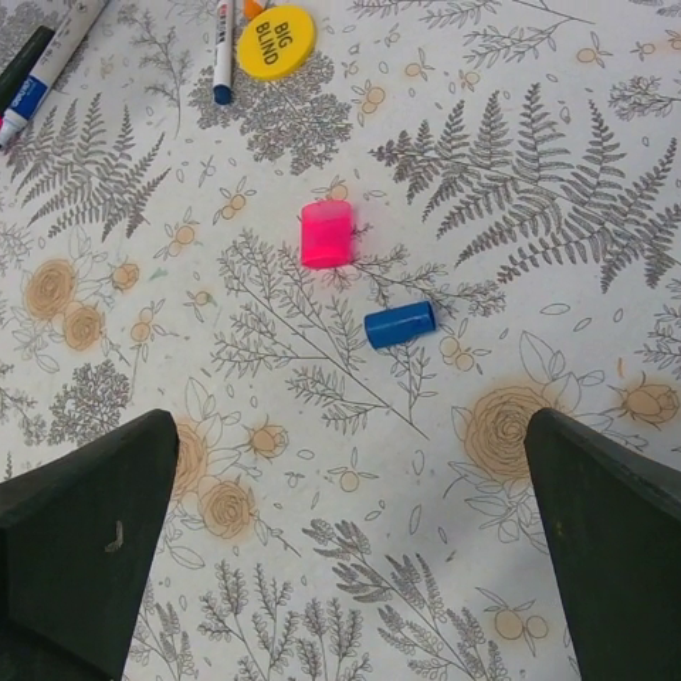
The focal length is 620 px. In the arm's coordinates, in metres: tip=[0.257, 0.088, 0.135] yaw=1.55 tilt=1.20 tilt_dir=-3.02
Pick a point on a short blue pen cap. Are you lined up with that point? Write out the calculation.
Short blue pen cap: pixel (403, 322)
Going straight down, the gripper lands at: (453, 474)
Gap right in the picture ≈ -0.016 m
Gap up in the picture ≈ 0.068 m
Picture right, in the arm's axes = (cos(yaw), sin(yaw)) = (cos(1.55), sin(1.55)) = (0.021, 1.000)
Picture up, in the arm's axes = (-sin(yaw), cos(yaw)) = (-1.000, 0.021)
Move = gap right × picture right + gap up × picture up = -0.016 × (0.021, 1.000) + 0.068 × (-1.000, 0.021) = (-0.068, -0.015) m
Goal = tip + move = (0.257, 0.088) + (-0.068, -0.015) = (0.189, 0.073) m
Length of the move = √((-0.068)² + (-0.015)²) = 0.070 m
Lined up (within 0.02 m)? 0.070 ≥ 0.02, so no
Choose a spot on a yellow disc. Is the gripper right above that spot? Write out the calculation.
Yellow disc: pixel (278, 34)
Going straight down, the gripper lands at: (453, 474)
Gap right in the picture ≈ -0.089 m
Gap up in the picture ≈ 0.260 m
Picture right, in the arm's axes = (cos(yaw), sin(yaw)) = (cos(1.55), sin(1.55)) = (0.021, 1.000)
Picture up, in the arm's axes = (-sin(yaw), cos(yaw)) = (-1.000, 0.021)
Move = gap right × picture right + gap up × picture up = -0.089 × (0.021, 1.000) + 0.260 × (-1.000, 0.021) = (-0.262, -0.084) m
Goal = tip + move = (0.257, 0.088) + (-0.262, -0.084) = (-0.005, 0.004) m
Length of the move = √((-0.262)² + (-0.084)²) = 0.275 m
Lined up (within 0.02 m)? 0.275 ≥ 0.02, so no
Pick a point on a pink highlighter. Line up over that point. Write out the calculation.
Pink highlighter: pixel (328, 213)
Going straight down, the gripper lands at: (453, 474)
Gap right in the picture ≈ -0.054 m
Gap up in the picture ≈ 0.130 m
Picture right, in the arm's axes = (cos(yaw), sin(yaw)) = (cos(1.55), sin(1.55)) = (0.021, 1.000)
Picture up, in the arm's axes = (-sin(yaw), cos(yaw)) = (-1.000, 0.021)
Move = gap right × picture right + gap up × picture up = -0.054 × (0.021, 1.000) + 0.130 × (-1.000, 0.021) = (-0.131, -0.051) m
Goal = tip + move = (0.257, 0.088) + (-0.131, -0.051) = (0.126, 0.037) m
Length of the move = √((-0.131)² + (-0.051)²) = 0.141 m
Lined up to begin with (within 0.02 m)? 0.141 ≥ 0.02, so no
